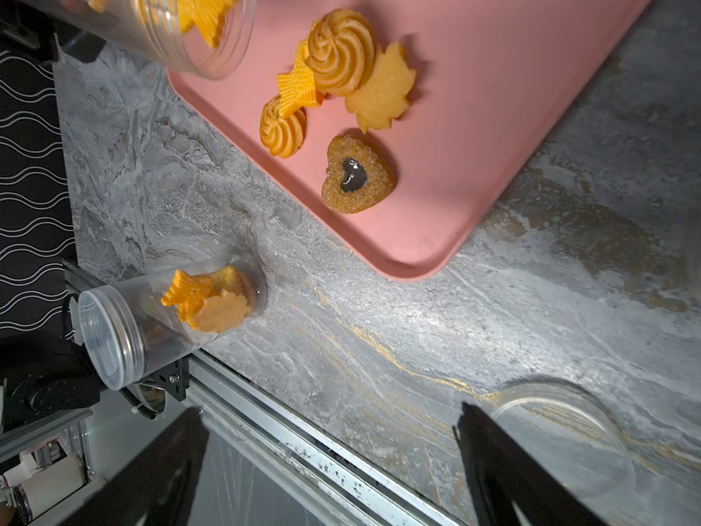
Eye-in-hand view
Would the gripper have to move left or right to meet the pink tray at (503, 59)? right
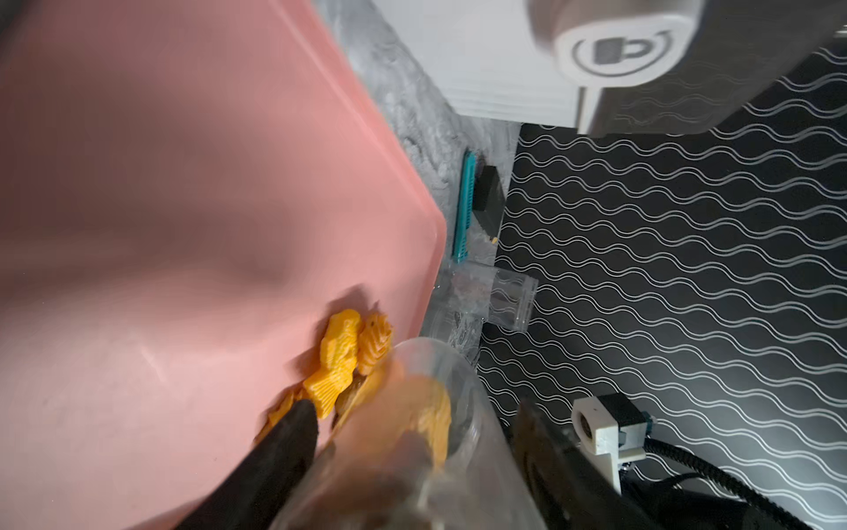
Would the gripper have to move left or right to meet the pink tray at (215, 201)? left
